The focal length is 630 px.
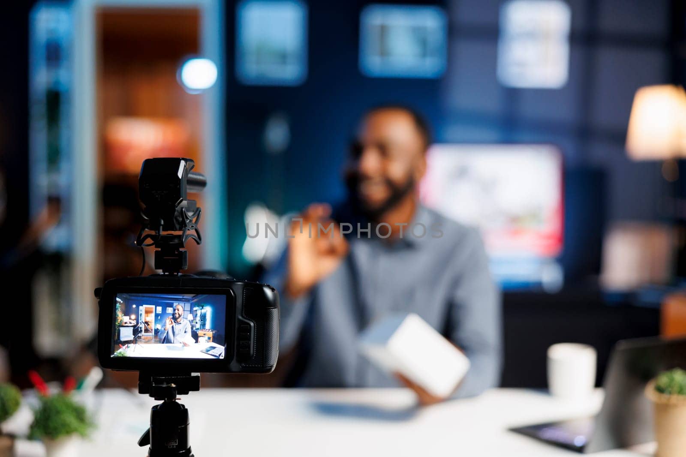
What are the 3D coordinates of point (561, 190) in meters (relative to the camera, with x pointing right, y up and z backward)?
(1.28, 0.22, -3.71)

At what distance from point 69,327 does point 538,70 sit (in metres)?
3.47

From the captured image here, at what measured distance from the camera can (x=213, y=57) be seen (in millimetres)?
4066

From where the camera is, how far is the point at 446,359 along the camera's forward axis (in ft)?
4.11

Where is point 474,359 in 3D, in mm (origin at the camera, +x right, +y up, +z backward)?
(342, -340, -1637)

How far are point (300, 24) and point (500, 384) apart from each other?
2535 mm

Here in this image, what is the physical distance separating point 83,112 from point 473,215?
8.64ft

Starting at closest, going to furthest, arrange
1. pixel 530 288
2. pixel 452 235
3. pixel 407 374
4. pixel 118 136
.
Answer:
pixel 407 374 → pixel 452 235 → pixel 530 288 → pixel 118 136

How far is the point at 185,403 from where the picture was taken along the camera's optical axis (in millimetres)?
1286

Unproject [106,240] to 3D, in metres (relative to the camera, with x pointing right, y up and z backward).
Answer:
(-2.22, -0.12, -5.93)

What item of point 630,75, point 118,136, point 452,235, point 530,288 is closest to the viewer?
point 452,235

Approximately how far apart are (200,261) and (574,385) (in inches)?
189

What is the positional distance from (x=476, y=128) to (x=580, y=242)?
100cm

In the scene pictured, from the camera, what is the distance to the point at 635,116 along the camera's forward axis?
138 inches

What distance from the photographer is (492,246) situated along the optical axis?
3703 mm

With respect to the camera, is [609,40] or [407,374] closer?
[407,374]

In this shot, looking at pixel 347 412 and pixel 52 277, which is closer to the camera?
pixel 347 412

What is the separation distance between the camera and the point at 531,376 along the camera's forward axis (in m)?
3.05

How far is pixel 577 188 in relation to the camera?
162 inches

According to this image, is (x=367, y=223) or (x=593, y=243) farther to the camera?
(x=593, y=243)

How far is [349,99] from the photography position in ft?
13.5

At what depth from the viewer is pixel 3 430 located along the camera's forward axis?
1102 millimetres

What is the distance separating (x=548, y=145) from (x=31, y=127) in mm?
3252
